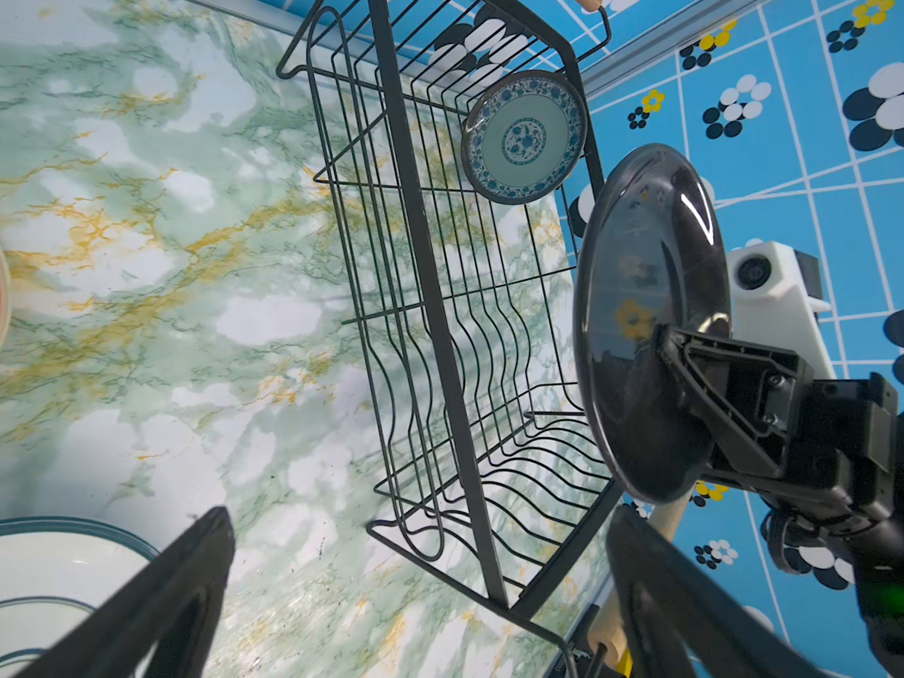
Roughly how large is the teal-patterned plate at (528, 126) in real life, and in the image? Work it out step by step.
Actual size ~ 15.2 cm
Edges: (491, 87), (557, 186)
Apparent size = sqrt((557 - 491)**2 + (186 - 87)**2) = 119 px
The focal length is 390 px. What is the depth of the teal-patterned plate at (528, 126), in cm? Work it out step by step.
Depth = focal length * actual size / apparent size = 390 * 15.2 / 119 = 49.8 cm
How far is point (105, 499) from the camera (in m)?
0.23
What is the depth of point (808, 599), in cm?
60.2
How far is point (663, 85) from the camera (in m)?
0.63
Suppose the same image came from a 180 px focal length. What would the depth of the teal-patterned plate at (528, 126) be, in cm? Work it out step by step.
Depth = focal length * actual size / apparent size = 180 * 15.2 / 119 = 23.0 cm
